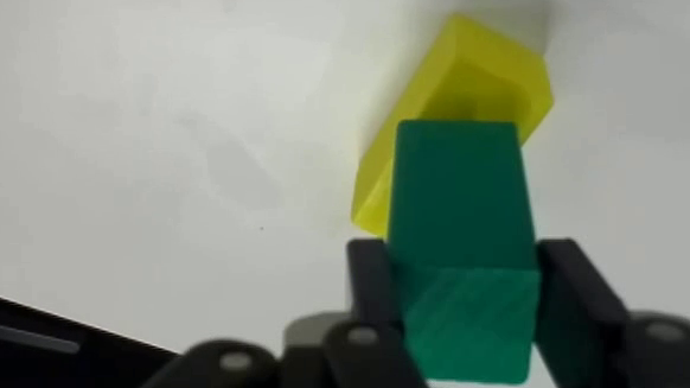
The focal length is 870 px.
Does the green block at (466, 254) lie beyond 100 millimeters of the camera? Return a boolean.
True
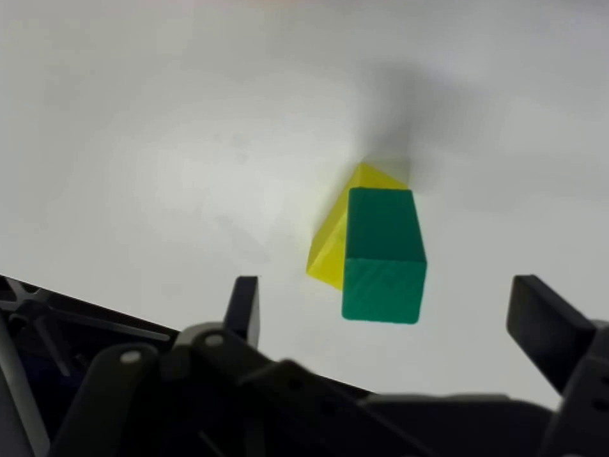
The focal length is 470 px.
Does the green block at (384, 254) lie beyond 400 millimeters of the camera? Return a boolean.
False
